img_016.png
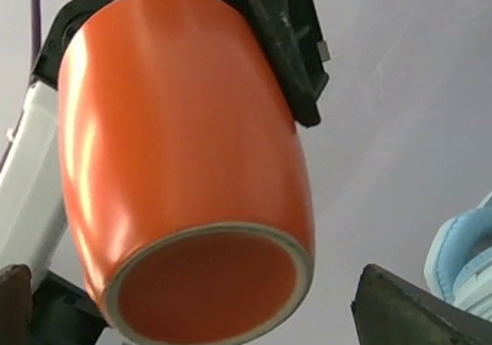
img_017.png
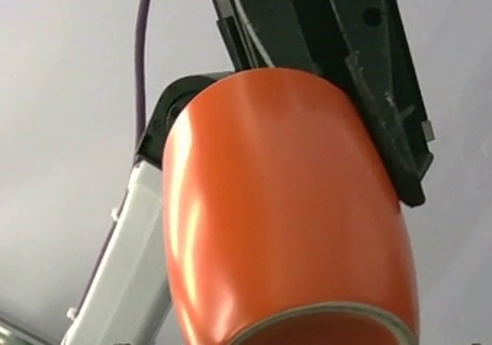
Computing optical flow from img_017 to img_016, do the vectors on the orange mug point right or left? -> left
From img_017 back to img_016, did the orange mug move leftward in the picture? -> yes
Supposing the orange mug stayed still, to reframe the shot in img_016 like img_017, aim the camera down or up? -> up
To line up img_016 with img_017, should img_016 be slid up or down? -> down
